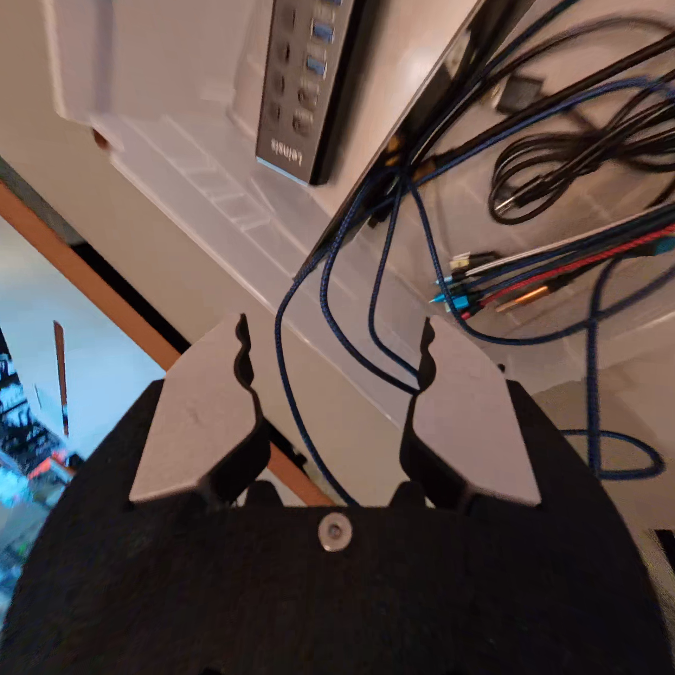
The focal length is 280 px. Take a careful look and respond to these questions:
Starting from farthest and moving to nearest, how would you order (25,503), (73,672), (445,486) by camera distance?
(25,503)
(445,486)
(73,672)

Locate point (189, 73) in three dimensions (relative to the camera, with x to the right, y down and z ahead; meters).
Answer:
(-0.090, -0.160, 0.172)

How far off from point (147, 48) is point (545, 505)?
0.823ft

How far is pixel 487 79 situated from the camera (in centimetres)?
13.9

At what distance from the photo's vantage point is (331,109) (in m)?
0.16

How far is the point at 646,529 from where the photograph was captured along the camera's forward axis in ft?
0.80

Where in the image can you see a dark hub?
[292,91]

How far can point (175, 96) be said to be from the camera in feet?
0.57

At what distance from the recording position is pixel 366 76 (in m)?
0.17

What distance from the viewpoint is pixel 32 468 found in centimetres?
394.7

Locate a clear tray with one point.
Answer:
(204, 182)

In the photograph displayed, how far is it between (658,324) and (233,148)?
261 mm

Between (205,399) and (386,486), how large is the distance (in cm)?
36.9

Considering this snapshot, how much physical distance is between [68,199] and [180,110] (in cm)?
28.3

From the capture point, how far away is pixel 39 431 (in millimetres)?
4019

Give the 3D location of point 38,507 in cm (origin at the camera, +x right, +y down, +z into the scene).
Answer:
(-440.6, 249.7, 416.8)

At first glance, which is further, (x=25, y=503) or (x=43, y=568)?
(x=25, y=503)

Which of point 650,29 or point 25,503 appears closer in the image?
point 650,29

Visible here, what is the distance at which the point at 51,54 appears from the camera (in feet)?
0.42
